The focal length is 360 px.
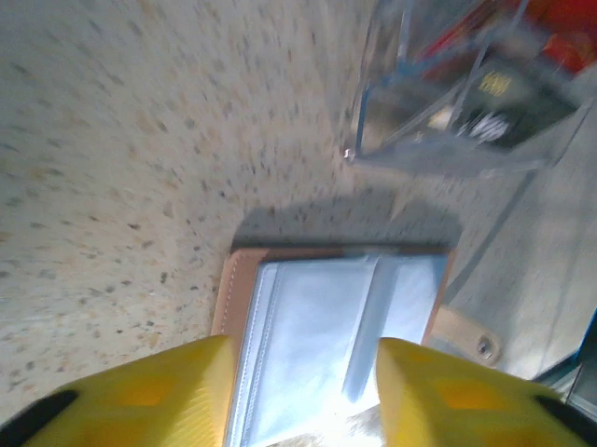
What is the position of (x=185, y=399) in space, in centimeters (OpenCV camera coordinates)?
(-1.9, 3.0, 6.1)

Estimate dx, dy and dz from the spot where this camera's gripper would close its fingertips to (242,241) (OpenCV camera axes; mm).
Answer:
(-23, -27, 49)

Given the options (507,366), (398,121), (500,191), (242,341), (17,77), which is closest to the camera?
(17,77)

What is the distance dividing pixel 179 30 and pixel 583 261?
0.502 meters

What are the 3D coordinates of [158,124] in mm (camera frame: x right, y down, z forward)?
(-43, -30, 111)

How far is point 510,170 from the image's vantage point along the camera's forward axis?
0.251m

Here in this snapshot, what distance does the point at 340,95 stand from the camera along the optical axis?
14.7 cm

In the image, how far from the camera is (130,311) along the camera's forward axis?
124 mm

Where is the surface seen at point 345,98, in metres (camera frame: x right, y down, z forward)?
(0.019, -0.051, 0.149)

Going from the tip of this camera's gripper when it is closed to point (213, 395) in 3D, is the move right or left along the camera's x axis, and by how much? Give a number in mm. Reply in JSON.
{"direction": "left", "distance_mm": 19}

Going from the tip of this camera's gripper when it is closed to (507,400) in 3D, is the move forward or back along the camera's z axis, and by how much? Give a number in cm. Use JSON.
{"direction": "back", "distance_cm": 3.3}

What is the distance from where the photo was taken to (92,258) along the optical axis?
11.2cm

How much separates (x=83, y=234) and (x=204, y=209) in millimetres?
38

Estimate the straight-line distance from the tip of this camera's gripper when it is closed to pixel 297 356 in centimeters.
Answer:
7.7

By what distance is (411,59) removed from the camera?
0.134 meters

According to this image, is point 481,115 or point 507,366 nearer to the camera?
point 481,115

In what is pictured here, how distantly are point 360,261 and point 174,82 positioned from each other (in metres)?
0.111

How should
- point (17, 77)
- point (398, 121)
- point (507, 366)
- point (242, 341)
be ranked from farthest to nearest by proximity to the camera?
point (507, 366)
point (398, 121)
point (242, 341)
point (17, 77)

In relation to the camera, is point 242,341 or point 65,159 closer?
point 65,159

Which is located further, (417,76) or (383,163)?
(383,163)

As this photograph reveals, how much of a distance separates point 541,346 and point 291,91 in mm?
471

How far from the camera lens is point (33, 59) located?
0.293ft

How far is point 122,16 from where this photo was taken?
9.7 centimetres

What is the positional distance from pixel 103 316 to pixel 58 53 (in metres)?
0.079

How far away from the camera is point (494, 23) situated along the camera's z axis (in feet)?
0.383

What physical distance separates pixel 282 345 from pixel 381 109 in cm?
11.3

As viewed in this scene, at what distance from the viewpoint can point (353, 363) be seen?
0.192m
